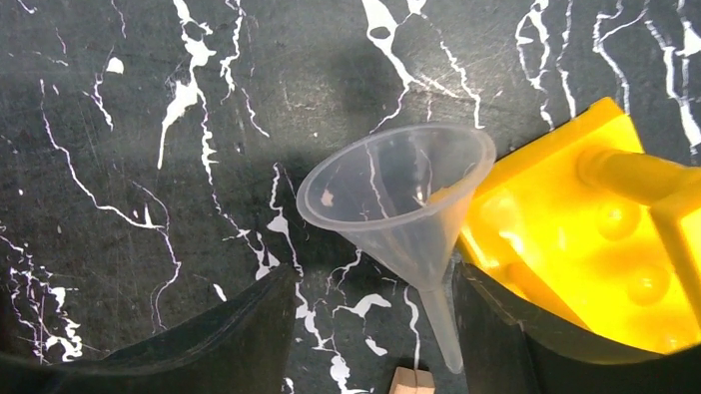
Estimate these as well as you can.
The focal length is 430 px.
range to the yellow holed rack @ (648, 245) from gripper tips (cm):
11.1
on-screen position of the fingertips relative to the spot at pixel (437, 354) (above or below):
above
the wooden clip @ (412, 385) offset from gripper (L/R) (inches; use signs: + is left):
-0.8
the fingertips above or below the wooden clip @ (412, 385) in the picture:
above
